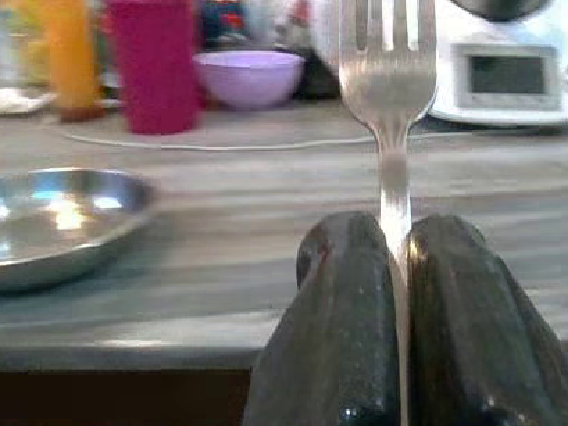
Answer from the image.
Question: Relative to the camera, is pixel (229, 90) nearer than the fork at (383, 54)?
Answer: no

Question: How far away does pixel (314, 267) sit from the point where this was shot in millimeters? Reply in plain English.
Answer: 80 millimeters, roughly.

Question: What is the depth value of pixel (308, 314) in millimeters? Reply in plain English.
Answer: Looks like 68 millimeters.

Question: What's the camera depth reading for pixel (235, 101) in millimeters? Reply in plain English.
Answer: Depth: 722 millimeters.

